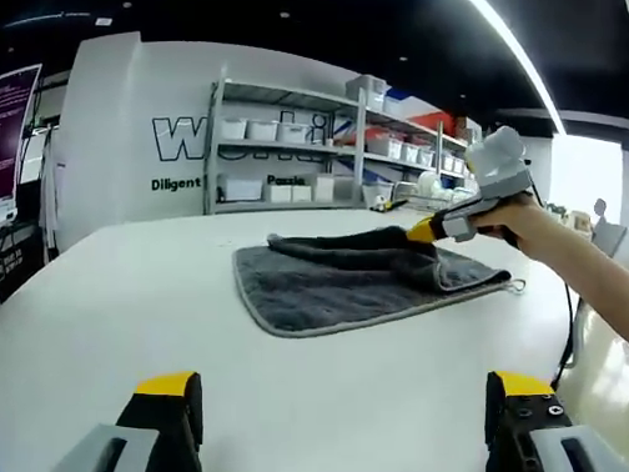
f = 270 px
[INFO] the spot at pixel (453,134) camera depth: 15.9 ft
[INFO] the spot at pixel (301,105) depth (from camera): 9.4 ft
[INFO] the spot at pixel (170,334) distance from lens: 0.7 ft
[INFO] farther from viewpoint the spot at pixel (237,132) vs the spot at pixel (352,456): the spot at pixel (237,132)
